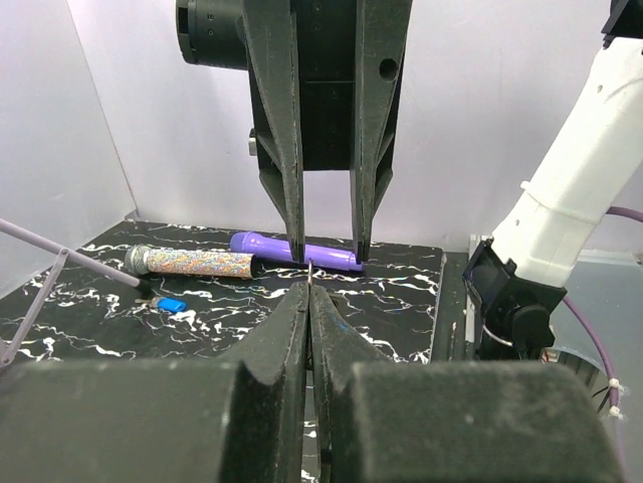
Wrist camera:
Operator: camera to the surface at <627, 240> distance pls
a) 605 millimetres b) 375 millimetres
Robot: a
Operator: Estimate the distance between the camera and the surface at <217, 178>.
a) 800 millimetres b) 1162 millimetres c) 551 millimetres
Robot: a
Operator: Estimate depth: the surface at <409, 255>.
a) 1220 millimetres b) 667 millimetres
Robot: b
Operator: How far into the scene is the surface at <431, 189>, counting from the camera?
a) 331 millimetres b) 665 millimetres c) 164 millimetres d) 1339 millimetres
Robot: b
